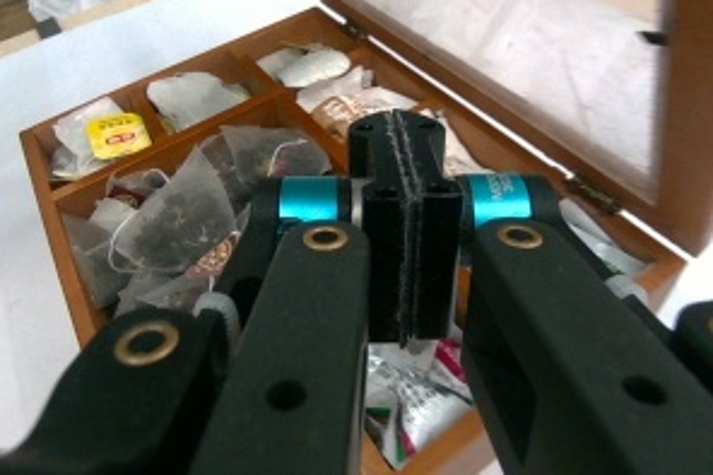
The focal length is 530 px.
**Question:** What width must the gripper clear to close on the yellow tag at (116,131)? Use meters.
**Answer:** around 0.027 meters

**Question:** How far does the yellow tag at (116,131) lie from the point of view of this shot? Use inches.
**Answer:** around 10.8 inches

